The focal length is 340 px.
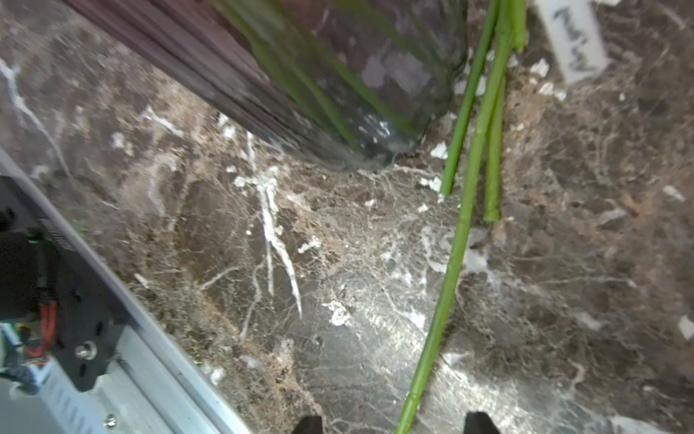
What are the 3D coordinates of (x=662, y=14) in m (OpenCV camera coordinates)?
(0.122, -0.073, 0.124)

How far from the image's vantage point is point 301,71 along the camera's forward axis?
0.319 feet

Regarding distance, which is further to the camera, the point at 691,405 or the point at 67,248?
the point at 67,248

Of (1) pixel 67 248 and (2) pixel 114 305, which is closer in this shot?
(2) pixel 114 305

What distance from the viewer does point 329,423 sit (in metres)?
0.183

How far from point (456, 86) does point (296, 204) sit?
0.338 feet

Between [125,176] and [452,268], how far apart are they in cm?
24.9

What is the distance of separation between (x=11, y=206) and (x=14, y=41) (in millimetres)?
143

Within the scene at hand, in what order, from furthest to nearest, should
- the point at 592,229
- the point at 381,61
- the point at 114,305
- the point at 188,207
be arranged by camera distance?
1. the point at 114,305
2. the point at 188,207
3. the point at 592,229
4. the point at 381,61

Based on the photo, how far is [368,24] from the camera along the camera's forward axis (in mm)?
96

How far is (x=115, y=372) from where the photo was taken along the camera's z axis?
26.9 centimetres

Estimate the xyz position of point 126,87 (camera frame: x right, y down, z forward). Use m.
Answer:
(-0.159, -0.087, 0.279)

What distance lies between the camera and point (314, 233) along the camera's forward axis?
0.194m

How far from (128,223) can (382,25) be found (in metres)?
0.246

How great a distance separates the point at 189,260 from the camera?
9.46 inches

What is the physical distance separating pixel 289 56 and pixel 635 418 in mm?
171

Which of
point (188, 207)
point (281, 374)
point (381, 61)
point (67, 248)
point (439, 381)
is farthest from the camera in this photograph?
point (67, 248)

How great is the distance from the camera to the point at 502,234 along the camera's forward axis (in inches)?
5.76

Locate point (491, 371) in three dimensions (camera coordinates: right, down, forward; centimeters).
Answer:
(6.6, 6.5, 14.5)

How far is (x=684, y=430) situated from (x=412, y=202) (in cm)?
13.6

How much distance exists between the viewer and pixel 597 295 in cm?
12.7

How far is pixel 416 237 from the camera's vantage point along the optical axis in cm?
16.6

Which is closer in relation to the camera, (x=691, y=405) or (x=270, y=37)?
(x=270, y=37)
